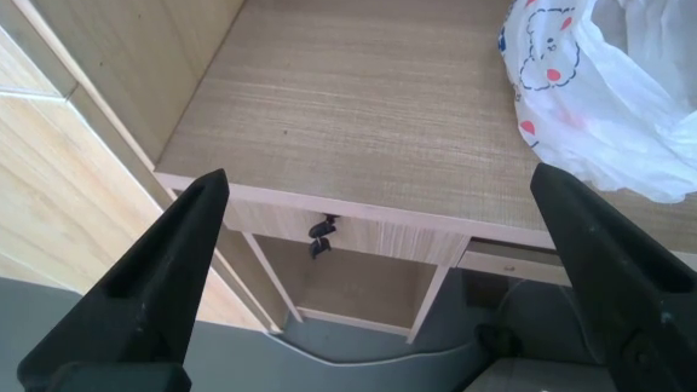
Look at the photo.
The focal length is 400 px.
Q: Could you estimate how far the bag at (x=608, y=81) is from the camera?
[1] 13.8 centimetres [2] 56.7 centimetres [3] 27.9 centimetres [4] 115.1 centimetres
A: 3
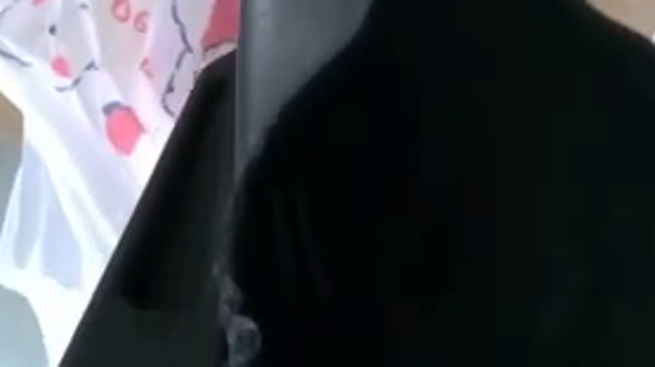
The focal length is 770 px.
Q: Could you estimate how far the spot at pixel (x=78, y=276) is from the camera?
[1] 18.8 centimetres [2] 28.9 centimetres
A: 2
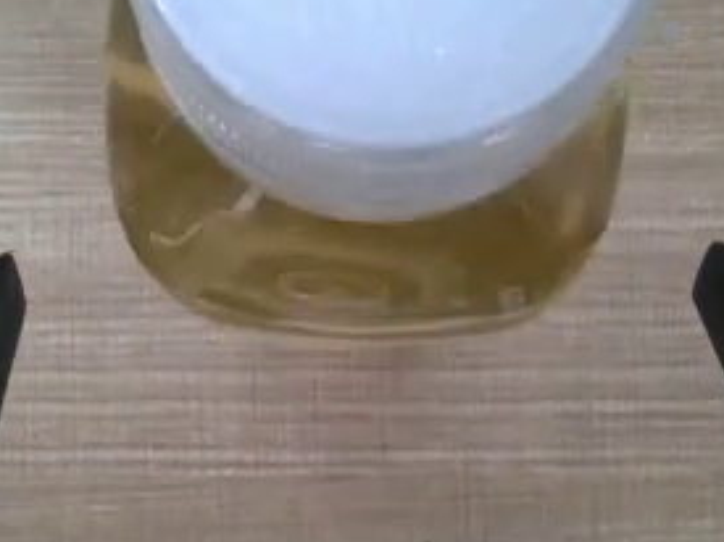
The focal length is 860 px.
Q: Could you estimate how far the spot at pixel (x=43, y=461) is from the camera?
[1] 51.0 centimetres [2] 10.7 centimetres [3] 23.4 centimetres [4] 4.9 centimetres
A: 3
